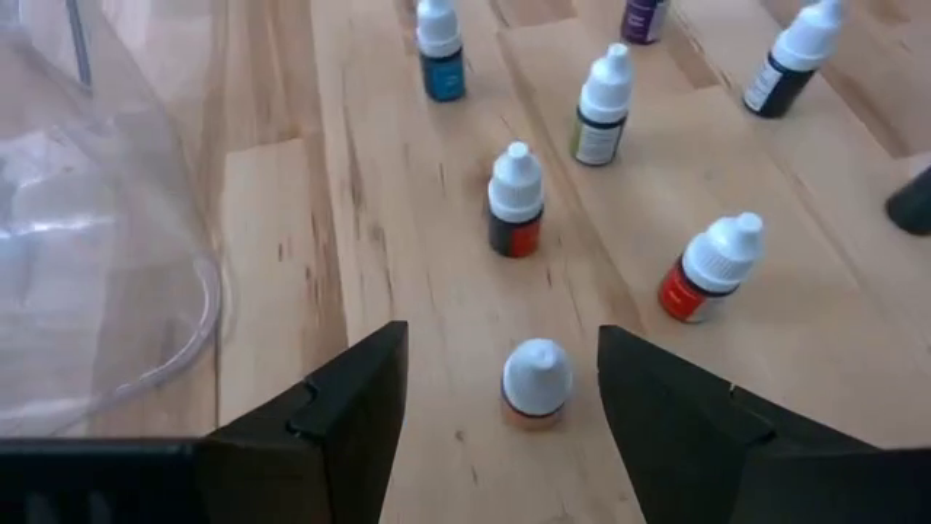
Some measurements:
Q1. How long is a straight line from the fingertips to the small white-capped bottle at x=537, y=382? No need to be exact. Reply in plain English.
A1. Estimated at 12 millimeters.

